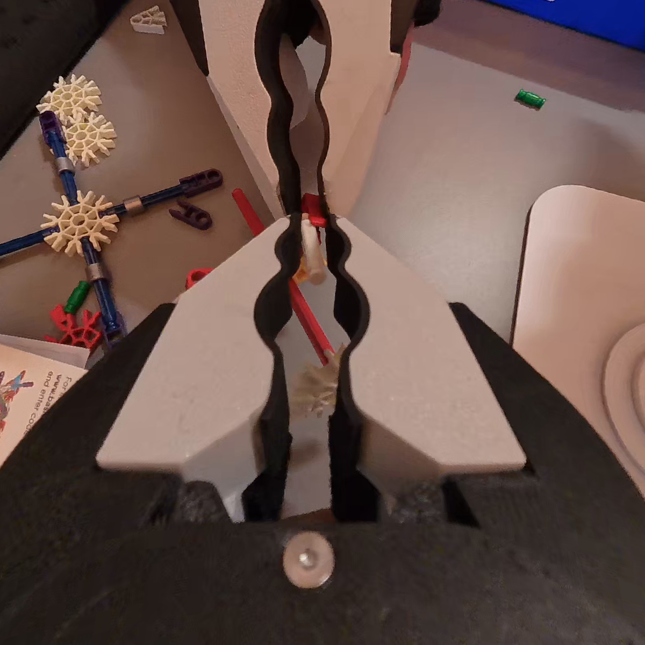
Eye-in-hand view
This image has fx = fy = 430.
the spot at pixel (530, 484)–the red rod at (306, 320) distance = 153 mm
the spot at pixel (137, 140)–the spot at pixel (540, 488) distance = 272 mm
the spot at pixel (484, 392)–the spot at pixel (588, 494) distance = 20 mm
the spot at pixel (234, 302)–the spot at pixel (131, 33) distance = 293 mm
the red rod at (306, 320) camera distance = 212 mm
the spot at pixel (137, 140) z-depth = 251 mm
